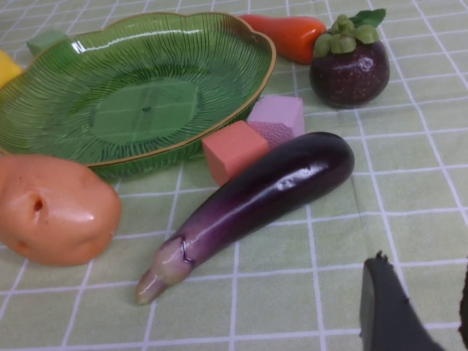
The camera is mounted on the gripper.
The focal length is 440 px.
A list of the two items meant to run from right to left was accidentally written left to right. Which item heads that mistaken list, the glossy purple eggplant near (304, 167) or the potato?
The potato.

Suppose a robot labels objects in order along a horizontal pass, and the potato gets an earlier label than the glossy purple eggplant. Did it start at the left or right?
Left.

